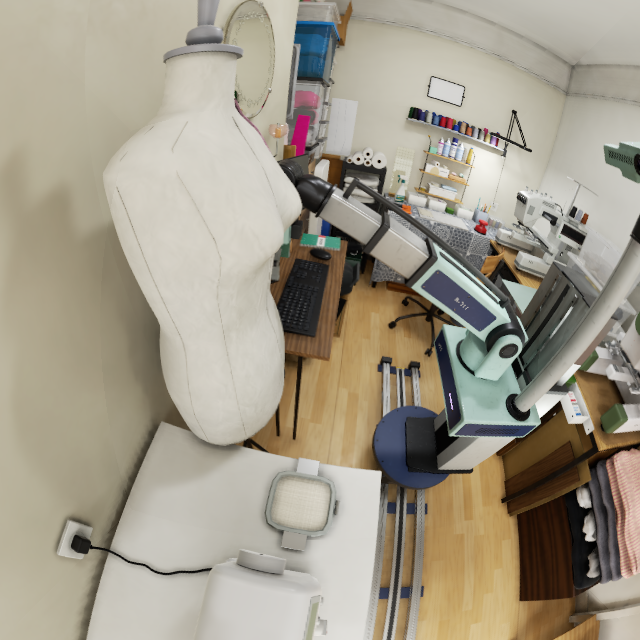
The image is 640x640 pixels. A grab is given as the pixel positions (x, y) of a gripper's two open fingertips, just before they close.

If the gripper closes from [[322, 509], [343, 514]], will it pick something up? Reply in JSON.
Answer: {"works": true}

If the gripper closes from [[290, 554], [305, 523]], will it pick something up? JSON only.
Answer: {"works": true}

